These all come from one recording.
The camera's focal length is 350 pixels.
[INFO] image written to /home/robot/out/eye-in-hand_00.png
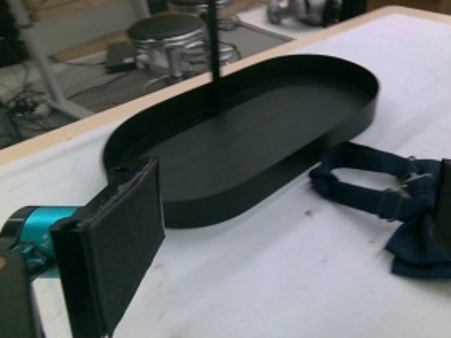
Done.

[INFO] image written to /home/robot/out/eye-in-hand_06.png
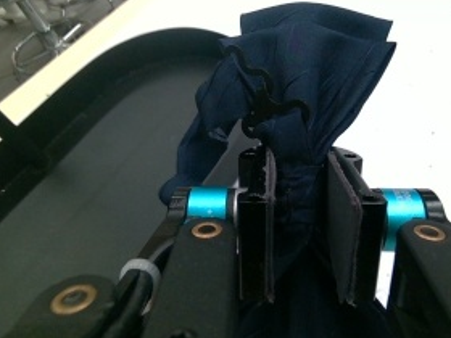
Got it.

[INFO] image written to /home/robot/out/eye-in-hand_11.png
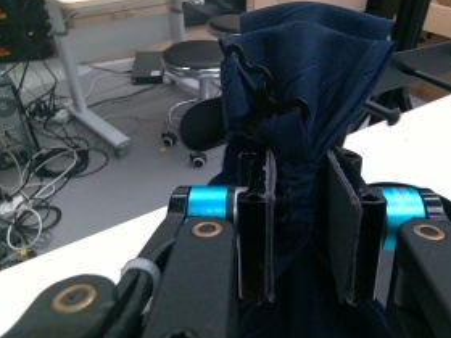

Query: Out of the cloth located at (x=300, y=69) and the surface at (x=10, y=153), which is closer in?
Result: The cloth located at (x=300, y=69).
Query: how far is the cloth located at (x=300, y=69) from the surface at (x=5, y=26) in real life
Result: 268.8 centimetres.
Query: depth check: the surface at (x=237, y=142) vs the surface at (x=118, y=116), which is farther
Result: The surface at (x=118, y=116).
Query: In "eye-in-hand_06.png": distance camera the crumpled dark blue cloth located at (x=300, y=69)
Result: 8.3 centimetres.
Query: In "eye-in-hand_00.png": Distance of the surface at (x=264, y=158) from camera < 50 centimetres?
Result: Yes.
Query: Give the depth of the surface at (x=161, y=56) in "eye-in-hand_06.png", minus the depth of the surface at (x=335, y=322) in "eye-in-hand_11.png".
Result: 22.2 centimetres.
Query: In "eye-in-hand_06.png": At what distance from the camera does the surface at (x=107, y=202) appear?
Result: 24.7 centimetres.
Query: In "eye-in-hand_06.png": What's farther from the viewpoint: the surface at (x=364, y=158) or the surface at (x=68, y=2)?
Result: The surface at (x=68, y=2).
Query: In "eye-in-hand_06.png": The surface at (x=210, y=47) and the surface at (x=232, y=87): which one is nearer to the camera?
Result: The surface at (x=232, y=87).
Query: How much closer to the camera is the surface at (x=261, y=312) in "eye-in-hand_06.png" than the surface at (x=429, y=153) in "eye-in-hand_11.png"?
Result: 35.6 centimetres.
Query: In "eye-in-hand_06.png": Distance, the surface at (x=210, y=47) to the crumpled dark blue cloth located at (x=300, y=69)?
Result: 22.1 centimetres.
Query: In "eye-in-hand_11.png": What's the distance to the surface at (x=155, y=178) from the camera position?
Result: 145.7 centimetres.
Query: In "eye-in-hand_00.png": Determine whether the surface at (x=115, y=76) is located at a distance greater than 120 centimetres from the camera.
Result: Yes.
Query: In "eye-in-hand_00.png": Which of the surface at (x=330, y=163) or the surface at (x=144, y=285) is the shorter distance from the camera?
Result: The surface at (x=144, y=285).
